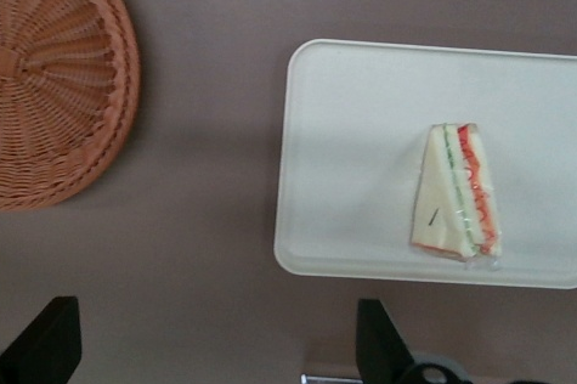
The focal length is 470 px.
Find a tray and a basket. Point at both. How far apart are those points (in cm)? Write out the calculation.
Tray: at (558, 116), depth ≈ 50.6 cm
Basket: at (4, 67), depth ≈ 48.2 cm
Gap in the image plane ≈ 58.7 cm
Depth gap = 50.6 - 48.2 = 2.4 cm
Straight-line distance = sqrt(gap in the image plane^2 + depth gap^2) = sqrt(58.7^2 + 2.4^2) = 58.7 cm
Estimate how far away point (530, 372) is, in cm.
58.4
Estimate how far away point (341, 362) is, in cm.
58.5
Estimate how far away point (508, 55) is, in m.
0.49
